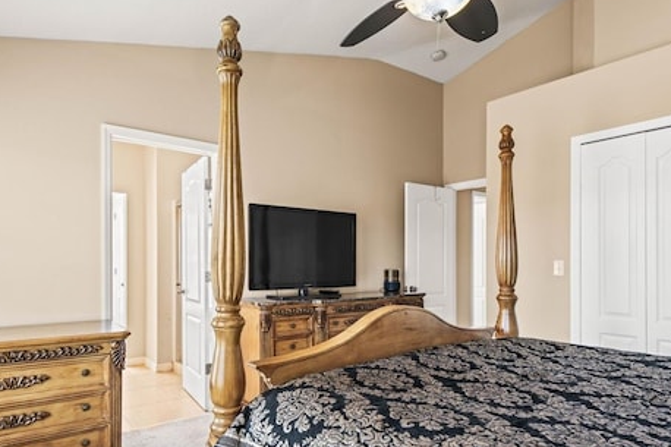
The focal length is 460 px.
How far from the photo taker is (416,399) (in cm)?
129

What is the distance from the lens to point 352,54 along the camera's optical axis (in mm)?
4820

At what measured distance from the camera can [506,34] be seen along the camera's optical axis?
499 centimetres

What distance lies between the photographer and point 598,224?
3.68 m

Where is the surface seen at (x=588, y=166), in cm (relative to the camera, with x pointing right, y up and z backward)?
(193, 43, -377)

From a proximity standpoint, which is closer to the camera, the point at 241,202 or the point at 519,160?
the point at 241,202

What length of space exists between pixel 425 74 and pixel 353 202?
1.88m

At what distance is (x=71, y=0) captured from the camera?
2.63 meters

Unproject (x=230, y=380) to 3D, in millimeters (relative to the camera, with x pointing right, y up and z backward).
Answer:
(-352, -525, -1466)

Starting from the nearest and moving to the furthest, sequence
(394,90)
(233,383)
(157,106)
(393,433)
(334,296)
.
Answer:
(393,433), (233,383), (157,106), (334,296), (394,90)

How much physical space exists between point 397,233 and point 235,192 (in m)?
3.78

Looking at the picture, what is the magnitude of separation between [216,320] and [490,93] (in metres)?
4.62

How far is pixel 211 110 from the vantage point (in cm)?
380

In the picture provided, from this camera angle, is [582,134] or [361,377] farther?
[582,134]

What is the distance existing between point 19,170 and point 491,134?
12.8 feet

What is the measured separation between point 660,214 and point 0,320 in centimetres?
442

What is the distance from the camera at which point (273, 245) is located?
3962 millimetres

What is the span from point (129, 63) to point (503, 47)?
12.4 feet

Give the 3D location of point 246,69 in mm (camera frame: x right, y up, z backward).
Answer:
(-789, 1336, -4056)

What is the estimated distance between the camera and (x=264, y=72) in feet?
13.8

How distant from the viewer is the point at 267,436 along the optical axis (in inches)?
48.6

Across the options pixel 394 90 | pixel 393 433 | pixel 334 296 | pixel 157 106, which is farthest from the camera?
pixel 394 90

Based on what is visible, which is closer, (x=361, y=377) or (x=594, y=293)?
(x=361, y=377)
